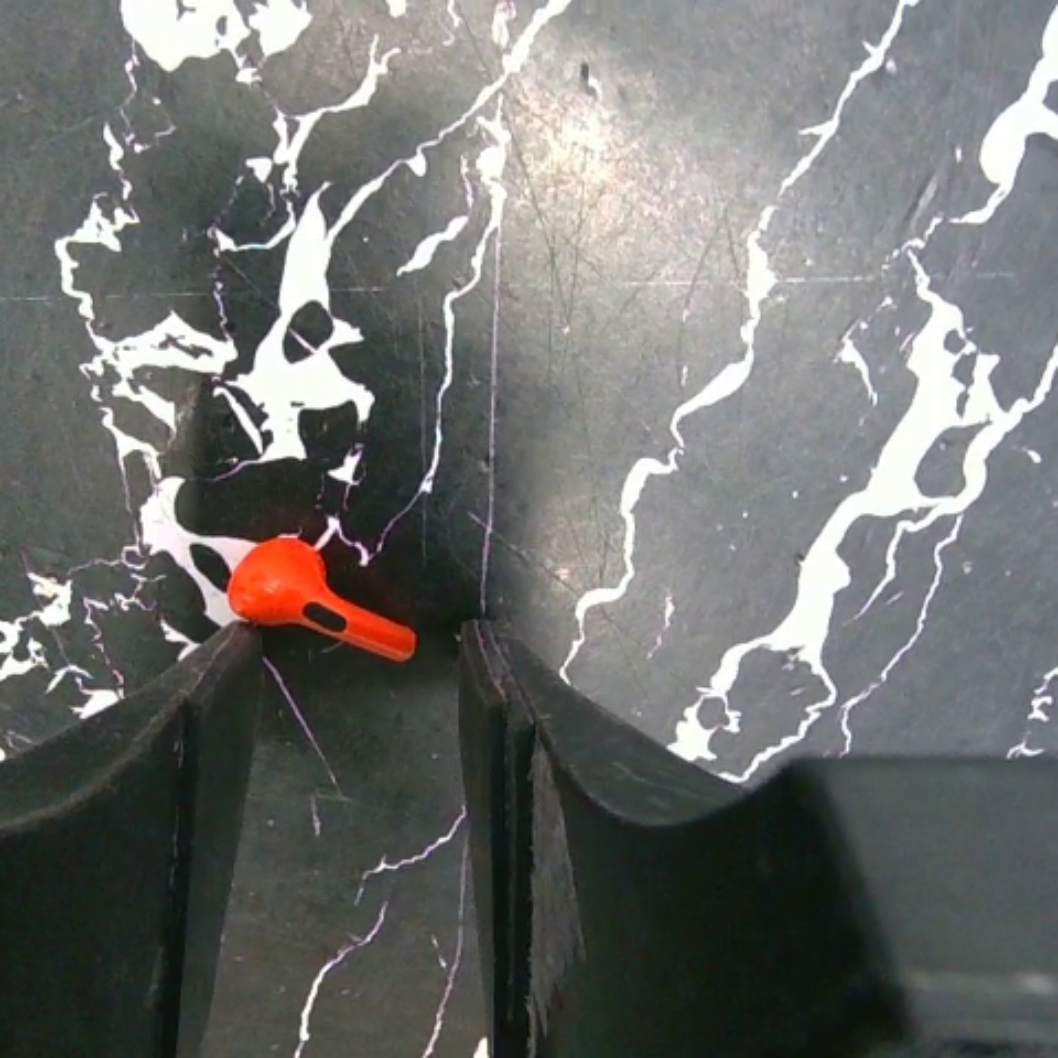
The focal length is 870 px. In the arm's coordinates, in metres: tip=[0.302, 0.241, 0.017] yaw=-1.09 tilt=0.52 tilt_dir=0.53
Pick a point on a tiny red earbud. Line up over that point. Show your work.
Tiny red earbud: at (281, 578)
Where the gripper would land: (360, 634)
Gap right in the picture ~ -0.012 m
Gap up in the picture ~ 0.013 m
Picture right, in the arm's axes = (cos(yaw), sin(yaw)) = (cos(-1.09), sin(-1.09)) = (0.462, -0.887)
Picture up, in the arm's axes = (-sin(yaw), cos(yaw)) = (0.887, 0.462)
Move = gap right * picture right + gap up * picture up = -0.012 * (0.462, -0.887) + 0.013 * (0.887, 0.462) = (0.006, 0.017) m
Goal = tip + move = (0.302, 0.241) + (0.006, 0.017) = (0.308, 0.258) m
Length of the move = sqrt(0.006**2 + 0.017**2) = 0.018 m
Lined up before moving (within 0.02 m)? 0.018 < 0.02, so yes
